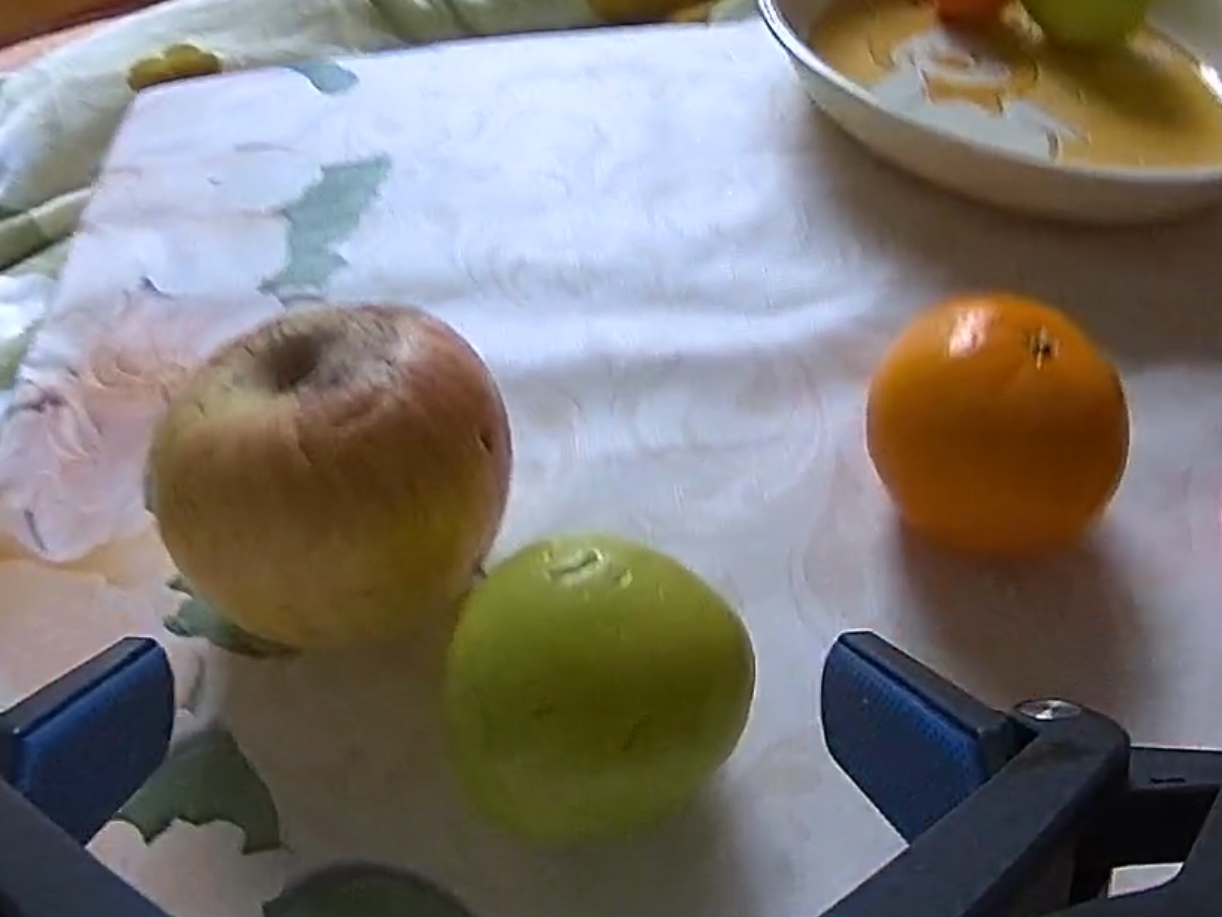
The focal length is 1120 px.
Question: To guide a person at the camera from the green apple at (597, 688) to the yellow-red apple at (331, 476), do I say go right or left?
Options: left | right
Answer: left

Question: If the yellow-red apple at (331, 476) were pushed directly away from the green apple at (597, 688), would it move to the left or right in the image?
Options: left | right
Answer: left

